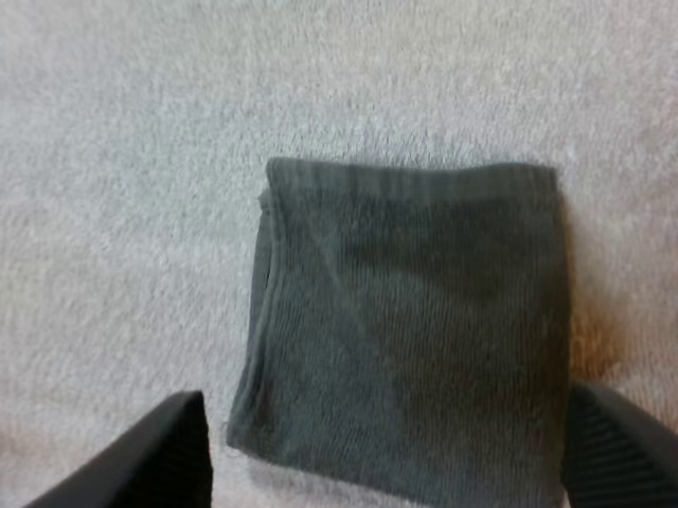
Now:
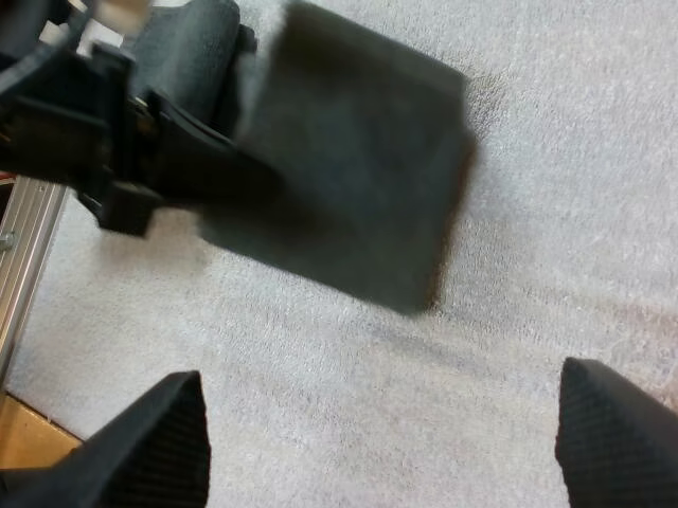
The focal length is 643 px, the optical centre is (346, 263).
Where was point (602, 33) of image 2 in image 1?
[339, 34]
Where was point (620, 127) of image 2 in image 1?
[373, 148]
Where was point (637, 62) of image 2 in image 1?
[381, 70]
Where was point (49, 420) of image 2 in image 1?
out of view
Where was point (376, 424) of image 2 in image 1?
out of view
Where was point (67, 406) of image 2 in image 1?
out of view
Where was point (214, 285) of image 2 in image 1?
out of view
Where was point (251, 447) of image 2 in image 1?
out of view
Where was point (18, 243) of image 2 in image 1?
out of view
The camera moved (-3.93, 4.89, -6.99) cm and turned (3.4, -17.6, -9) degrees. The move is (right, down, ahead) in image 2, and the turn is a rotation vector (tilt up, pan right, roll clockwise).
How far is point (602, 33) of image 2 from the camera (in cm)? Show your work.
Same point in image 1: (339, 34)
Lens distortion: small
Corrected for the turn = (339, 34) rotated by (-3.4, 17.6, 9) degrees = (575, 83)
Parallax in y = 83 - 33 = 50 px
Pixels from centre = 83 - 263 = -180 px
Depth = (focal length * move down - pixels from centre * move ahead) / parallax = (643 * 4.89 - (-180) * (-6.99)) / 50 = (3144.27 - 1258.2) / 50 = 1886.07 / 50 = 37.7 cm
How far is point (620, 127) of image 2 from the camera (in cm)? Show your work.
Same point in image 1: (373, 148)
Lens distortion: small
Corrected for the turn = (373, 148) rotated by (-3.4, 17.6, 9) degrees = (594, 203)
Parallax in y = 203 - 127 = 76 px
Pixels from centre = 203 - 263 = -60 px
Depth = (focal length * move down - pixels from centre * move ahead) / parallax = (643 * 4.89 - (-60) * (-6.99)) / 76 = (3144.27 - 419.4) / 76 = 2724.87 / 76 = 35.9 cm
